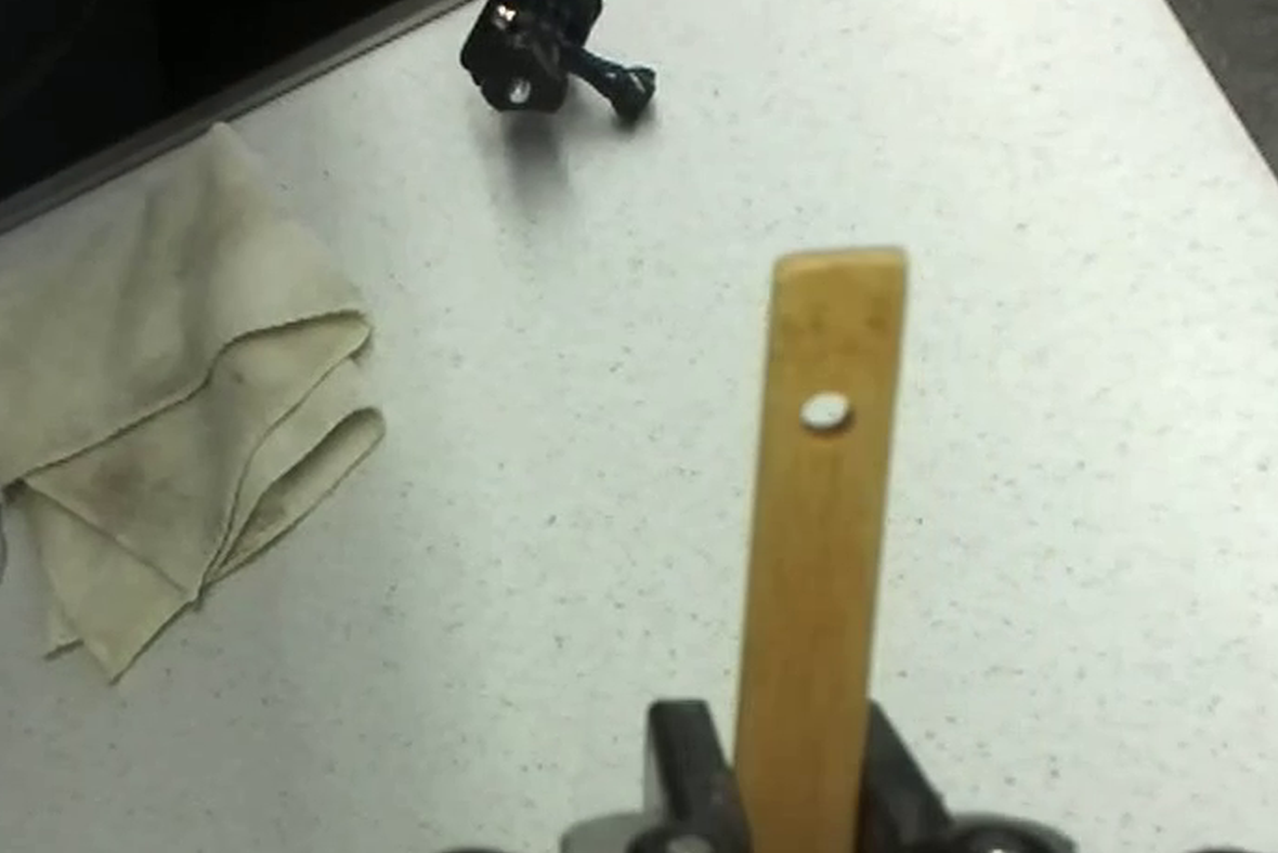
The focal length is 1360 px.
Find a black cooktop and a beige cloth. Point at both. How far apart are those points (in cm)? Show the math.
Black cooktop: pixel (2, 65), depth ≈ 62.5 cm
Beige cloth: pixel (182, 422), depth ≈ 48.1 cm
Difference in the image plane ≈ 21.7 cm
Depth difference = 62.5 − 48.1 = 14.4 cm
Distance = √(difference in the image plane² + depth difference²) = √(21.7² + 14.4²) = 26.0 cm
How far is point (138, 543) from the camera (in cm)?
46.9
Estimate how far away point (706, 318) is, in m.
0.421
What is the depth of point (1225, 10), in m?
1.299
